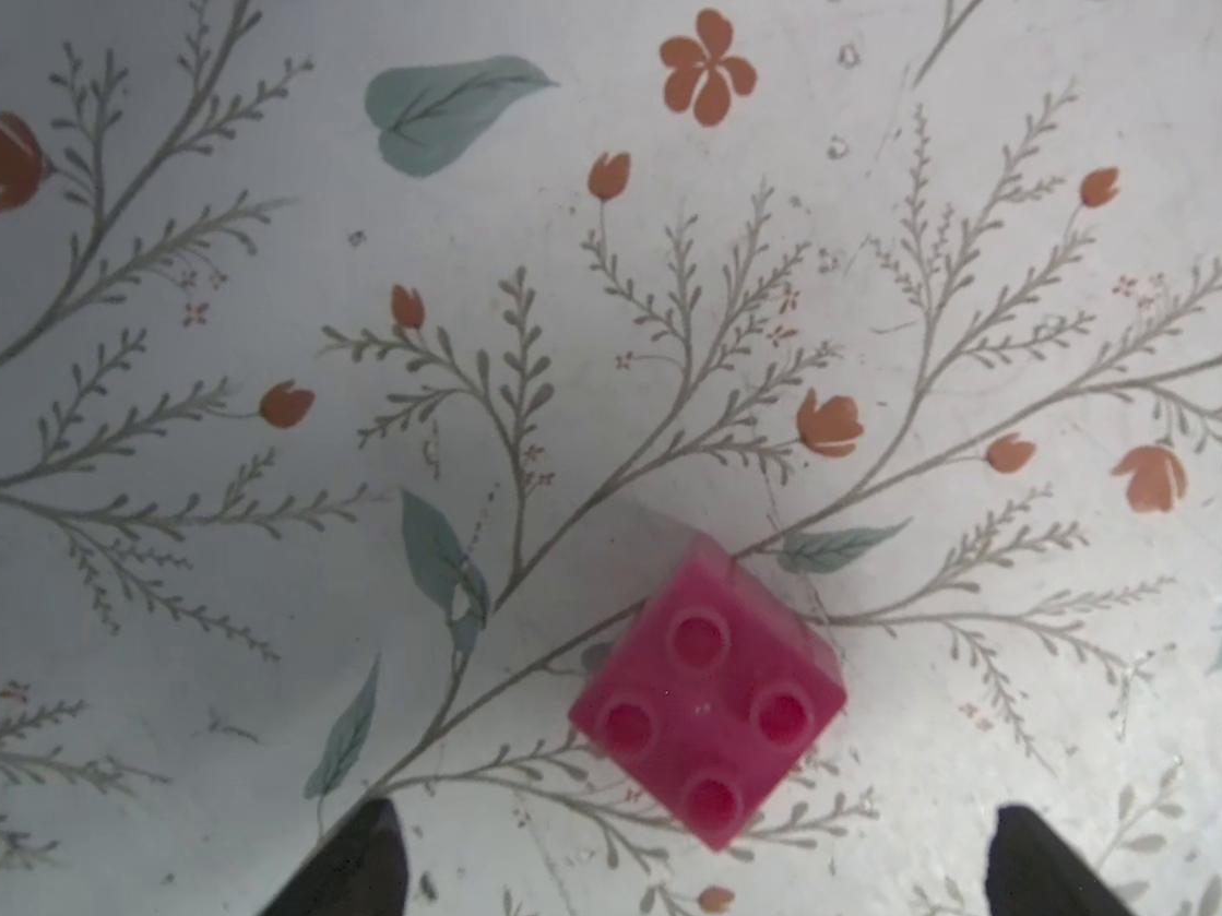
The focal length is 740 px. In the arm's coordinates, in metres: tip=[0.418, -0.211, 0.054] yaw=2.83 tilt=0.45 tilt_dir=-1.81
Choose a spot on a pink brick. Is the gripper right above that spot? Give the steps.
Pink brick: pixel (708, 716)
Going straight down, the gripper lands at: (723, 788)
Error right in the image ≈ -0.002 m
Error up in the image ≈ 0.011 m
Image right, in the arm's axes = (cos(yaw), sin(yaw)) = (cos(2.83), sin(2.83)) = (-0.952, 0.307)
Image up, in the arm's axes = (-sin(yaw), cos(yaw)) = (-0.307, -0.952)
Move = error right * image right + error up * image up = -0.002 * (-0.952, 0.307) + 0.011 * (-0.307, -0.952) = (-0.001, -0.011) m
Goal = tip + move = (0.418, -0.211) + (-0.001, -0.011) = (0.417, -0.222) m
Length of the move = sqrt((-0.001)^2 + (-0.011)^2) = 0.011 m
Lined up (within 0.02 m)? 0.011 < 0.02, so yes
